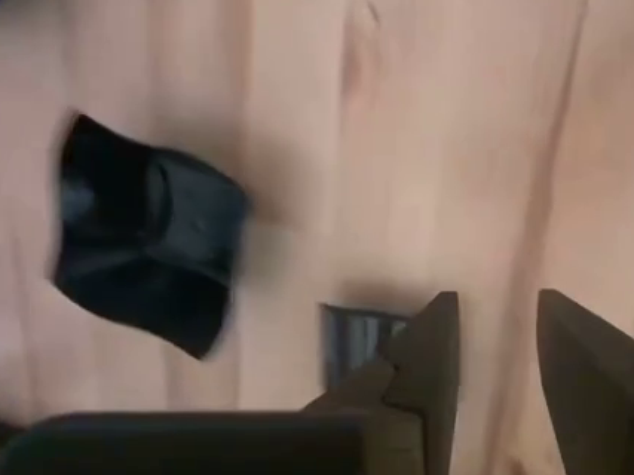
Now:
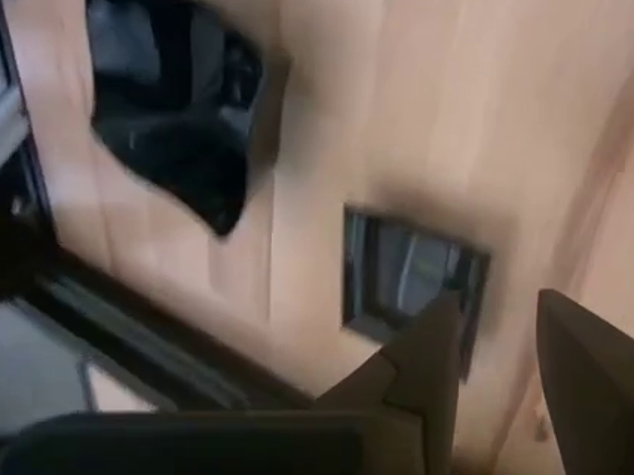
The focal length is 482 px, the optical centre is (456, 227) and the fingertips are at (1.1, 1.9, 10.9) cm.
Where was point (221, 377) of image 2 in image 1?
out of view
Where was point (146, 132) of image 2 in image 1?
[110, 271]
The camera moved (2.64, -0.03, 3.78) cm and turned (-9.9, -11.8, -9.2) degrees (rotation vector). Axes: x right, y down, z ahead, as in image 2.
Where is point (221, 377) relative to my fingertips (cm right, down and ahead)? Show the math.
In image 1: out of view, so can't triangulate
Depth ≈ 27.3 cm
Right of the camera = (x - centre x) * depth / focal length = (221 - 456) * 27.3 / 482 = -13.3 cm
Down from the camera = (y - centre y) * depth / focal length = (377 - 227) * 27.3 / 482 = 8.5 cm
Offset = (right, down, depth) - fingertips = (-13.3, 8.5, 27.3) - (1.1, 1.9, 10.9) = (-14.4, 6.6, 16.4) cm
Between the fingers? no
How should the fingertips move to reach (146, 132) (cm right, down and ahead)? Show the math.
In image 1: (110, 271)
Lens distortion: small
With the camera's turn undone = (110, 271) rotated by (9.9, 11.8, 9.2) degrees = (245, 145)
Parallax in x = 245 - 146 = 99 px
Pixels from centre = 245 - 456 = -211 px
Depth = (focal length * move right - pixels from centre * move ahead) / parallax = (482 * 2.64 - (-211) * 3.78) / 99 = (1272.48 - (-797.58)) / 99 = 2070.06 / 99 = 20.9 cm
Right of the camera ≈ -13.6 cm
Down from the camera ≈ -4.1 cm
Offset = (right, down, depth) - fingertips = (-13.6, -4.1, 20.9) - (1.1, 1.9, 10.9) = (-14.7, -6.0, 10.0) cm
Between the fingers? no
